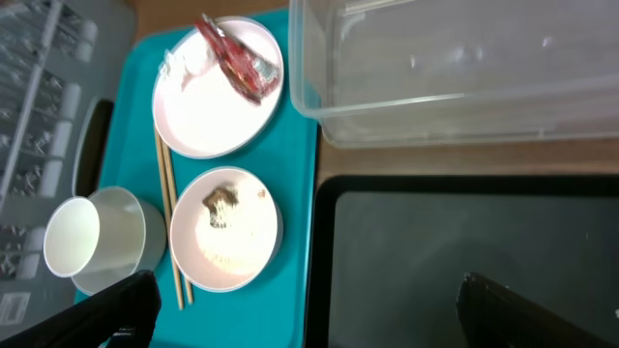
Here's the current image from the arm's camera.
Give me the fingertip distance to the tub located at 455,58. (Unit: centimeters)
30.7

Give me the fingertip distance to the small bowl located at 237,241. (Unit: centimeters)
25.4

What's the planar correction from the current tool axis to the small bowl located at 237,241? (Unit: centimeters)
left 7.5, down 13.5

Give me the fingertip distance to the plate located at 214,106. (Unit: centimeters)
34.6

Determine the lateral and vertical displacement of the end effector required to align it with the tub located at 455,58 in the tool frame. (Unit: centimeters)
right 14.8, up 4.5

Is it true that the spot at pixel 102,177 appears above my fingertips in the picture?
yes

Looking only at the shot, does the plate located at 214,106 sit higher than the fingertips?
yes

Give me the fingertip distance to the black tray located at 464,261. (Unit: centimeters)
23.0

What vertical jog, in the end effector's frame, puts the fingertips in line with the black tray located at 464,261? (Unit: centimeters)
down 11.3

